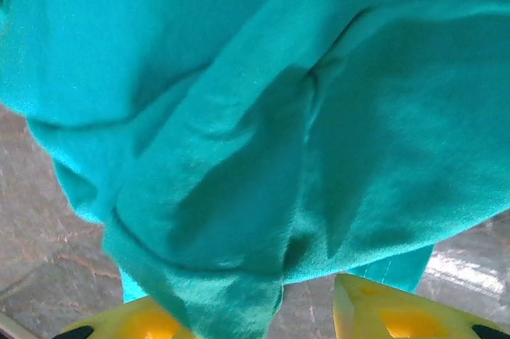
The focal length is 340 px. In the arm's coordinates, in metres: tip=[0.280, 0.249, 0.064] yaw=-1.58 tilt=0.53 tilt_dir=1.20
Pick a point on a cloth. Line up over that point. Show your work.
Cloth: pixel (385, 106)
Spot straight below the gripper: (337, 224)
Error right in the picture ≈ 0.020 m
Error up in the picture ≈ 0.050 m
Picture right, in the arm's axes = (cos(yaw), sin(yaw)) = (cos(-1.58), sin(-1.58)) = (-0.009, -1.000)
Picture up, in the arm's axes = (-sin(yaw), cos(yaw)) = (1.000, -0.009)
Move = error right × picture right + error up × picture up = 0.020 × (-0.009, -1.000) + 0.050 × (1.000, -0.009) = (0.050, -0.020) m
Goal = tip + move = (0.280, 0.249) + (0.050, -0.020) = (0.330, 0.229) m
Length of the move = √(0.050² + (-0.020)²) = 0.054 m
Lined up before the move (within 0.02 m)? 0.054 ≥ 0.02, so no
